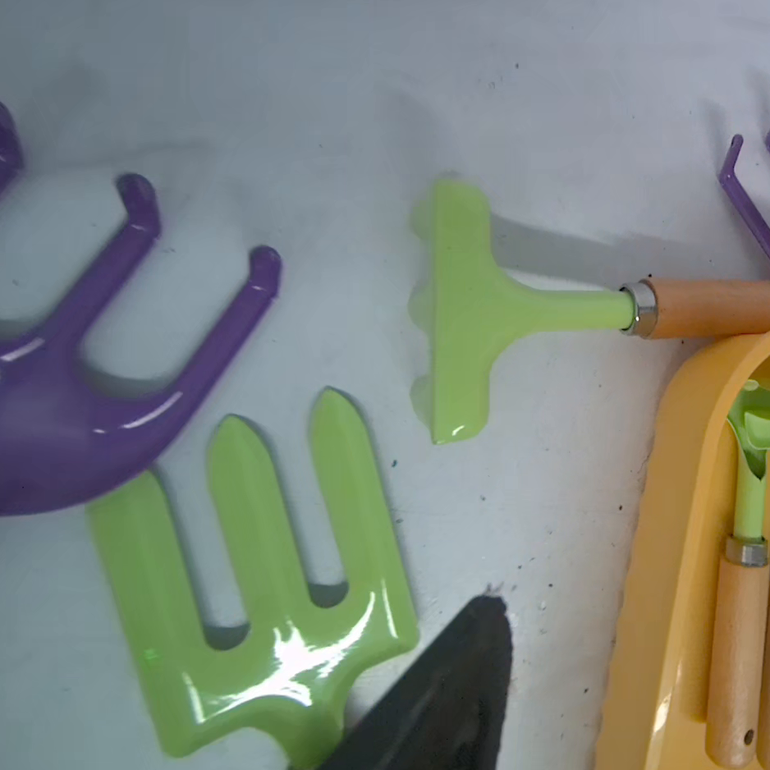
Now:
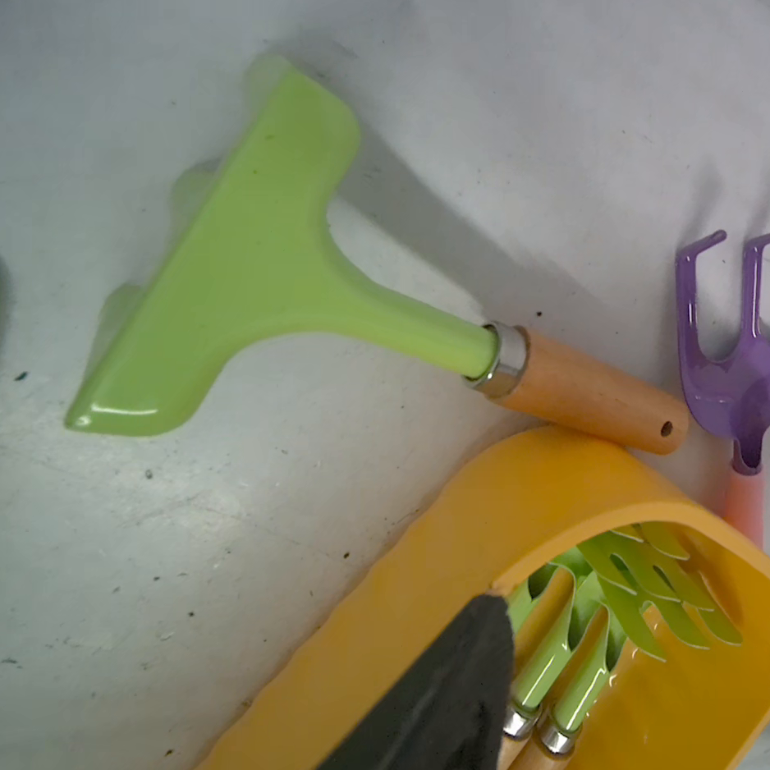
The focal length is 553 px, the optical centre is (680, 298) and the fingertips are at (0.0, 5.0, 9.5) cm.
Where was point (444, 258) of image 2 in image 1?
[569, 269]
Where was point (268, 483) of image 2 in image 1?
[549, 475]
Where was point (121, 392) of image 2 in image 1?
[448, 420]
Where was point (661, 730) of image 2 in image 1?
out of view
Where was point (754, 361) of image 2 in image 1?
out of view
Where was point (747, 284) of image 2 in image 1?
out of view
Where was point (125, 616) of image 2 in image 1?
[515, 599]
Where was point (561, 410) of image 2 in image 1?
[697, 319]
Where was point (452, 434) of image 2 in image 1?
[641, 390]
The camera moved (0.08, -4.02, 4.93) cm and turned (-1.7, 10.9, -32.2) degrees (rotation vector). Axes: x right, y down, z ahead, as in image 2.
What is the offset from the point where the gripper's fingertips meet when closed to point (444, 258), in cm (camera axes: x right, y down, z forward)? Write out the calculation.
Same point in image 1: (569, 269)
Lens distortion: small
Corrected for the turn = (569, 269) rotated by (1.7, -10.9, 32.2) degrees = (499, 164)
Shift in y = 164 − 258 = -94 px
Pixels from centre = 164 − 298 = -134 px
Depth = (focal length × move down − pixels from centre × move ahead) / shift = (553 × (-4.02) − (-134) × 4.93) / (-94) = (-2223.06 − (-660.62)) / (-94) = -1562.44 / (-94) = 16.6 cm
Right of the camera = (x − centre x) × depth / focal length = (444 − 680) × 16.6 / 553 = -7.1 cm
Down from the camera = (y − centre y) × depth / focal length = (258 − 298) × 16.6 / 553 = -1.2 cm
Offset = (right, down, depth) − fingertips = (-7.1, -1.2, 16.6) − (0.0, 5.0, 9.5) = (-7.1, -6.2, 7.1) cm
Is that point where the fingertips would close? no
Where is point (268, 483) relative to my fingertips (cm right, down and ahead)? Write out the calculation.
Same point in image 1: (549, 475)
Lens distortion: small
Corrected for the turn = (549, 475) rotated by (1.7, -10.9, 32.2) degrees = (360, 337)
Shift in y = 337 − 483 = -146 px
Pixels from centre = 337 − 298 = 39 px
Depth = (focal length × move down − pixels from centre × move ahead) / shift = (553 × (-4.02) − 39 × 4.93) / (-146) = (-2223.06 − 192.27) / (-146) = -2415.33 / (-146) = 16.5 cm
Right of the camera ≈ -12.4 cm
Down from the camera ≈ 5.2 cm
Offset = (right, down, depth) − fingertips = (-12.4, 5.2, 16.5) − (0.0, 5.0, 9.5) = (-12.4, 0.2, 7.0) cm
Is that point where the fingertips would close? no
